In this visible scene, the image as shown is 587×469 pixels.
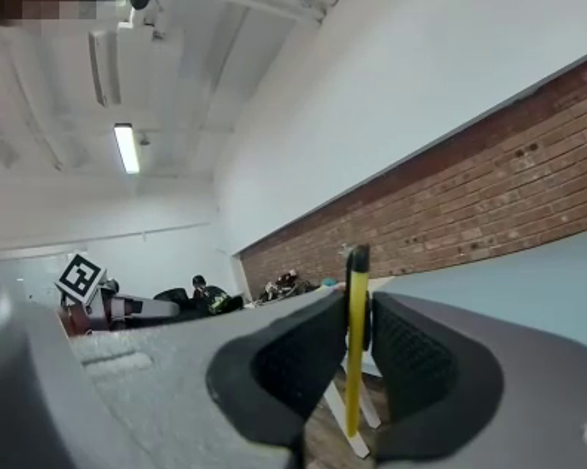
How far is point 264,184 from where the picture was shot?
8.239 feet

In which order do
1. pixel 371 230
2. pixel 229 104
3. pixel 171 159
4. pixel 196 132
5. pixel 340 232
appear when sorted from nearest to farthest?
pixel 371 230
pixel 340 232
pixel 229 104
pixel 196 132
pixel 171 159

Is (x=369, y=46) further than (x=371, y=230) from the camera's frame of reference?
No

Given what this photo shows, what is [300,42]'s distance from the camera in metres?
1.516

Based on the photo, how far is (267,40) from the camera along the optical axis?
168.1 centimetres

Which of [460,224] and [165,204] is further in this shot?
[165,204]

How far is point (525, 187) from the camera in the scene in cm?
63.2

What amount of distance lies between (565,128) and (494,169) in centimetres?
37.7

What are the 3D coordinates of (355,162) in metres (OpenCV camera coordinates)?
(0.371, -0.443, 1.310)

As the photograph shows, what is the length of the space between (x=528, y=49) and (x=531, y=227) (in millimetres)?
780

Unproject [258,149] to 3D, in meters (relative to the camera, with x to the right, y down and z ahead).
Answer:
(-0.422, -0.939, 2.481)

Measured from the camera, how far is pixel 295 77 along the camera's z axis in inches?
65.21

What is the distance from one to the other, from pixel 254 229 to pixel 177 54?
2.105 m

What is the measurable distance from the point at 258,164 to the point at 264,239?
3.460 ft

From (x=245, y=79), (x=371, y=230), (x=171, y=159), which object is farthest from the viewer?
(x=171, y=159)

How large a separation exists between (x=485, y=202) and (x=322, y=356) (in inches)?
45.14

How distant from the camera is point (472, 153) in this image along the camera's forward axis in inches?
31.62

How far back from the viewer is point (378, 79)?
3.276 ft

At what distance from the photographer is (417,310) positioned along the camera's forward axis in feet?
0.275

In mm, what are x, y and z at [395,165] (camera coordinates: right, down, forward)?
(546, -370, 1101)

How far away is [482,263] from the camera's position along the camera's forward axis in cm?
86.6

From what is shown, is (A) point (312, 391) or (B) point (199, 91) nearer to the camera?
(A) point (312, 391)

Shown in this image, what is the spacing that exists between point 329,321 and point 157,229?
455.6cm
